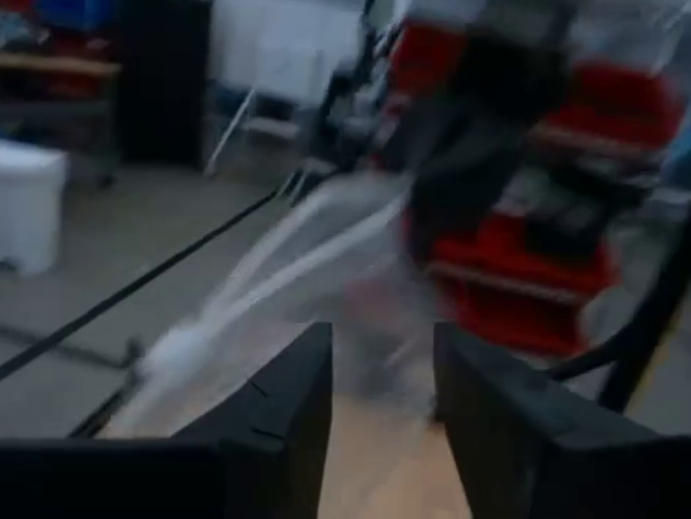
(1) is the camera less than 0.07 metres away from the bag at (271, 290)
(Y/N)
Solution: N.
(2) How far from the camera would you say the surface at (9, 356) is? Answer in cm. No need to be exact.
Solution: 196 centimetres.
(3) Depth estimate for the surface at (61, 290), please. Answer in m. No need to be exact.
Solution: 2.53 metres.
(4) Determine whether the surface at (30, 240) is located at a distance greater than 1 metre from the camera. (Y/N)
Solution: Y.
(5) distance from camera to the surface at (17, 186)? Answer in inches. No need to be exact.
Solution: 93 inches.
